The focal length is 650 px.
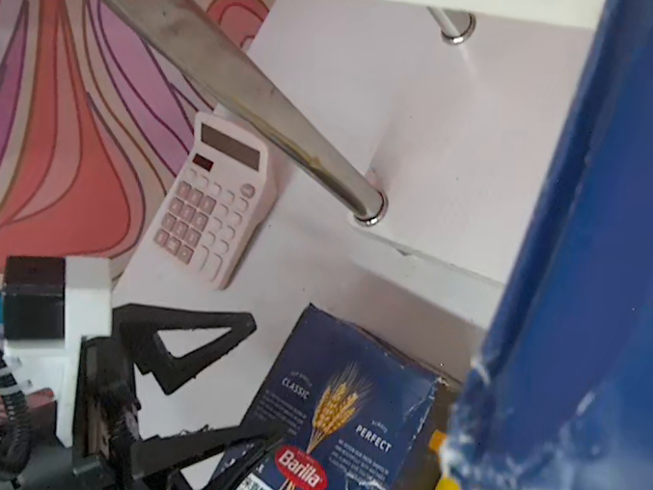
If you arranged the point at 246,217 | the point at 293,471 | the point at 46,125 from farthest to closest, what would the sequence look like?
the point at 46,125, the point at 246,217, the point at 293,471

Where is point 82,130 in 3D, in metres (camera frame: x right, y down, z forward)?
(-0.239, -0.107, 0.778)

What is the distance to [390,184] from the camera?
0.520 metres

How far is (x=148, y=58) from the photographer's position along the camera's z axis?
0.799 metres

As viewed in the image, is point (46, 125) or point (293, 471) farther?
point (46, 125)

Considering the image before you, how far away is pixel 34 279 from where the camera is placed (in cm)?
36.0

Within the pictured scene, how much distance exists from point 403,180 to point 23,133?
16.45 inches

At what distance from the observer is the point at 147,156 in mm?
828

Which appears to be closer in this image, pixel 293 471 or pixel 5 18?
pixel 293 471

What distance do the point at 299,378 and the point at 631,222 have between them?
1.409ft

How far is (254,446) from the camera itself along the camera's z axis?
0.394 meters

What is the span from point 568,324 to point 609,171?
0.074 ft

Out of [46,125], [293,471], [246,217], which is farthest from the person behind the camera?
[46,125]

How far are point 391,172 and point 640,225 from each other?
0.447 m

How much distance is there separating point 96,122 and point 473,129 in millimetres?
449

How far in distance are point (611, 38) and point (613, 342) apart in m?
0.047

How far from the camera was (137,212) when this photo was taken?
841 millimetres

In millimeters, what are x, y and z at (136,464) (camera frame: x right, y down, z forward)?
(-92, 107, 359)

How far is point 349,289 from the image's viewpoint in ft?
1.931

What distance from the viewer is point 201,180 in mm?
716

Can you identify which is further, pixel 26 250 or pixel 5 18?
pixel 26 250

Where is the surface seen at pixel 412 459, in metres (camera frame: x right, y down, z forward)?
(0.058, 0.135, 0.424)

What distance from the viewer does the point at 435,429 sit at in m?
0.430
